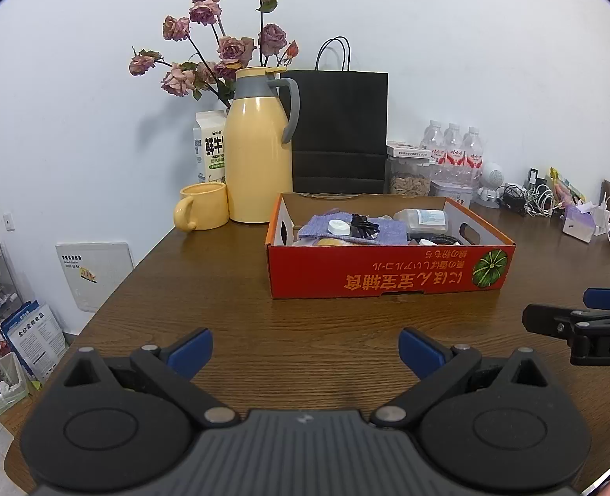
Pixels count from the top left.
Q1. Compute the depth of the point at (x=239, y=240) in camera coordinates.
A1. I'd estimate 51.2 centimeters.

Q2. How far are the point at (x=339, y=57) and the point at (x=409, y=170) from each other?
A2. Around 35.8 centimeters.

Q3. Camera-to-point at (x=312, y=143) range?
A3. Maybe 66.5 centimeters.

